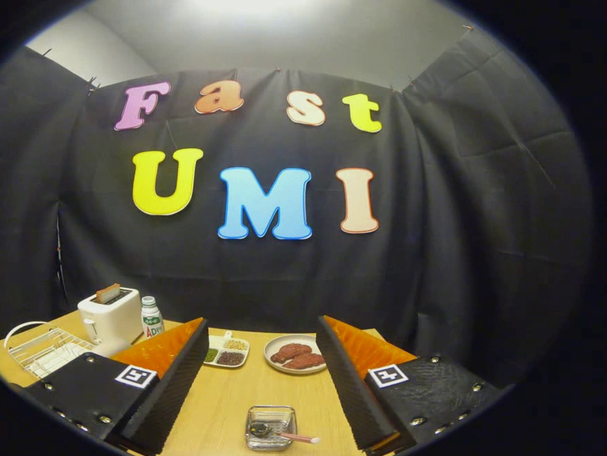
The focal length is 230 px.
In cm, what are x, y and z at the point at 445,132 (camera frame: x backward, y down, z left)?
(-79.7, -49.6, -68.0)

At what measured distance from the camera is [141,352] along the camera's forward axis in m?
0.074

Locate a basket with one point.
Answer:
(270,428)

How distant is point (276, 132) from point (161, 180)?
0.520 meters

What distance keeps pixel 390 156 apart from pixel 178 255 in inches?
39.24

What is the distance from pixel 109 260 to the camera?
26.29 inches

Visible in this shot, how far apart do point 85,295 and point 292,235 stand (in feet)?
3.205

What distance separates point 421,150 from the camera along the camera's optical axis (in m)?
0.929

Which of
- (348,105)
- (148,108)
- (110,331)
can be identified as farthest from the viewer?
(348,105)

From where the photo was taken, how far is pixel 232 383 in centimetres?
39.4

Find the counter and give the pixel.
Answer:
(227,403)

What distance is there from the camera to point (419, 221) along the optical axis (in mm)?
910

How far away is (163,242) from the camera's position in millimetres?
740

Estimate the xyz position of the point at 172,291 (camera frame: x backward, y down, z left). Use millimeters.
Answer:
(-742, 286, 504)

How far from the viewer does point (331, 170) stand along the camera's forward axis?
889mm

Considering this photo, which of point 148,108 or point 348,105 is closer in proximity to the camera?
point 148,108

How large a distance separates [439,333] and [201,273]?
3.412ft

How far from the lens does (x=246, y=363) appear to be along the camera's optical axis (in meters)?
0.490

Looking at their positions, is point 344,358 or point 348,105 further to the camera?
point 348,105
